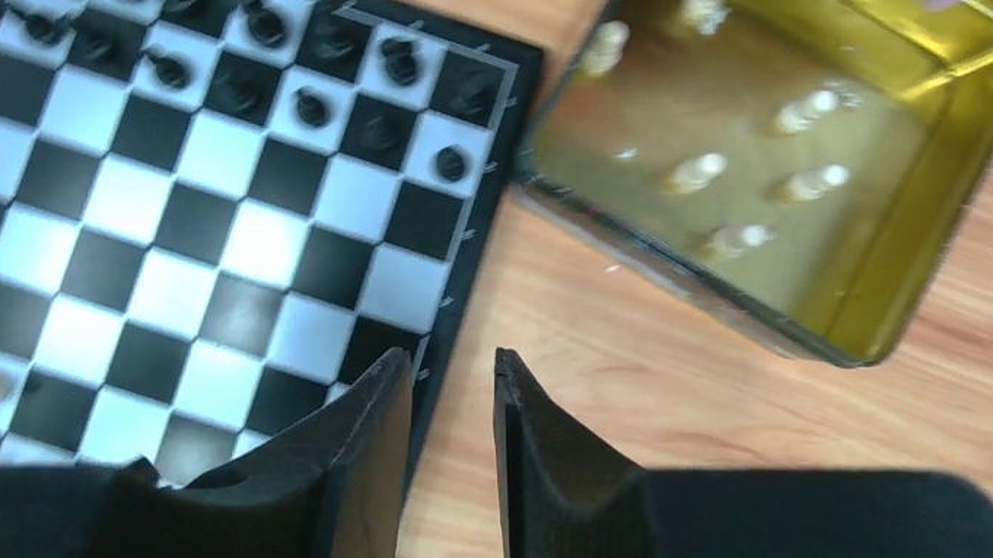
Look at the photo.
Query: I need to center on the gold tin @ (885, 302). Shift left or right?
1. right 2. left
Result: 1.
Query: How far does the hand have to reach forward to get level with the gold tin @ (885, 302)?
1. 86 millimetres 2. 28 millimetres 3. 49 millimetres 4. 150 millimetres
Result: 1.
